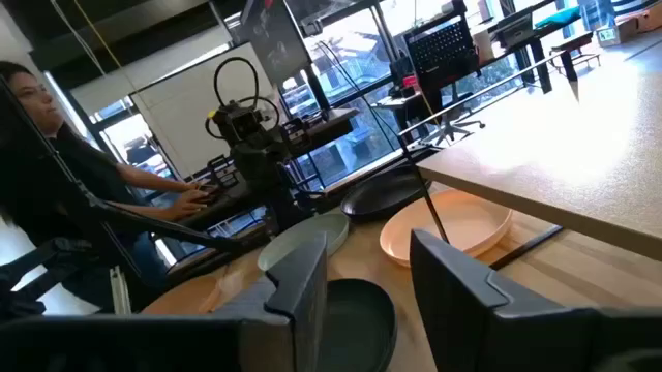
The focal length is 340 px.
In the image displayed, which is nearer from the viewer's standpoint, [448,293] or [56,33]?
[448,293]

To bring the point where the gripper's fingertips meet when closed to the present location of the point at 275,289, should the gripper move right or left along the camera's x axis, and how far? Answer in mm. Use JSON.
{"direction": "left", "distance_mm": 23}

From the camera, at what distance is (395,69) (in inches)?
105.10

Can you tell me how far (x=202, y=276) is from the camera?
2.344ft

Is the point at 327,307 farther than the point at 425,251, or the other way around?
the point at 327,307

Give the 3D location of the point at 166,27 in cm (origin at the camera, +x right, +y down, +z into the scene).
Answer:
(-144.9, -134.3, 279.5)

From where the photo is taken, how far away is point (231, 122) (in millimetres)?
603

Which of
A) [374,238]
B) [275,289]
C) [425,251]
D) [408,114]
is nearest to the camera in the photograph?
[275,289]

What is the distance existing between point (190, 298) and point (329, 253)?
0.307 m

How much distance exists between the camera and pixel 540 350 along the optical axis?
4.7 centimetres

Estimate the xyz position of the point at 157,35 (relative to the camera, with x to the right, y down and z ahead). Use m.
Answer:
(-1.522, -1.276, 2.801)

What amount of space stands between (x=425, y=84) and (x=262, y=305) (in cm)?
250.1

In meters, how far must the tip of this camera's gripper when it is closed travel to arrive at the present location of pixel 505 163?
0.185

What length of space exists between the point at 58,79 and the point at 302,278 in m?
3.683

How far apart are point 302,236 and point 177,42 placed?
2.834 m

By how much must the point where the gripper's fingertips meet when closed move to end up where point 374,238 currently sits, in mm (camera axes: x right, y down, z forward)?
(51, 67, 453)

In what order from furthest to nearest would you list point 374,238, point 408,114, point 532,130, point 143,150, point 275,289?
point 143,150
point 408,114
point 374,238
point 532,130
point 275,289

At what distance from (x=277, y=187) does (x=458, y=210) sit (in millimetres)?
396

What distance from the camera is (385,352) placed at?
31.0 cm

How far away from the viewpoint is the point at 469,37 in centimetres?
235.9

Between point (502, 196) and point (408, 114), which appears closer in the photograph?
point (502, 196)

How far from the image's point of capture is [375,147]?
3.264 metres

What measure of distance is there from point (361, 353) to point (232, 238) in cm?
51.7

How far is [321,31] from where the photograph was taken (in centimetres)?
295.0

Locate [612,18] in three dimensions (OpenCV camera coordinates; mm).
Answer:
(2895, -1783, 3505)

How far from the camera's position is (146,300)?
72.2 centimetres

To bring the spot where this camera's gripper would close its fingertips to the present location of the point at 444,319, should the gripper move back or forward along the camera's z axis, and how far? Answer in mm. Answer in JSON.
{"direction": "back", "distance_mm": 32}
